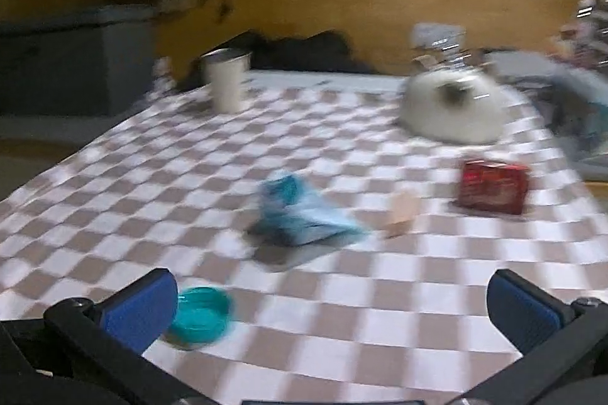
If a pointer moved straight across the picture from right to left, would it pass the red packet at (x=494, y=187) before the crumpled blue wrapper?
yes
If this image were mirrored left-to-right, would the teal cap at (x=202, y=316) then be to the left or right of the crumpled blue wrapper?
right
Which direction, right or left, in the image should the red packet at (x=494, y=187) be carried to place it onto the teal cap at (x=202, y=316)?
left
